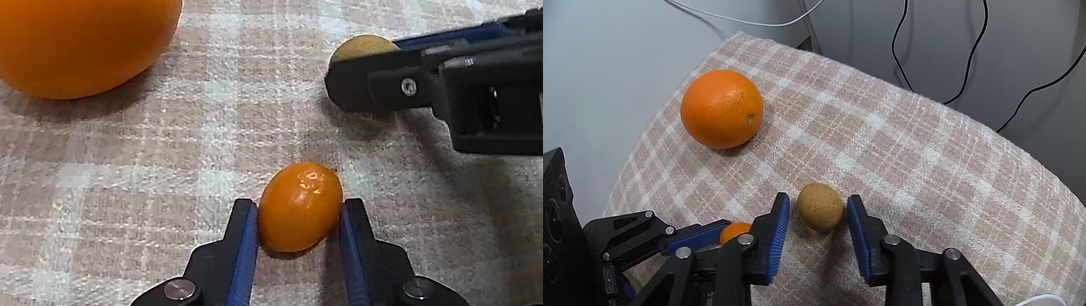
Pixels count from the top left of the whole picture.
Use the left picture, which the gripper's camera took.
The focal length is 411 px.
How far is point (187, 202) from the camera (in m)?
0.125
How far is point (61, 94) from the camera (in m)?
0.121
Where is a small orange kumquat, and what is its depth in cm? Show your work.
Pixel: (299, 217)
Edges: (300, 162), (300, 254)
Apparent size = 254 - 162 = 92 px
Actual size ≈ 2.8 cm
Distance from the camera = focal length × actual size / apparent size = 411 × 2.8 / 92 = 12.5 cm
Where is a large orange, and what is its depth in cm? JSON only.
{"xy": [78, 5], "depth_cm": 10.6}
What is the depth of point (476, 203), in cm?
14.7
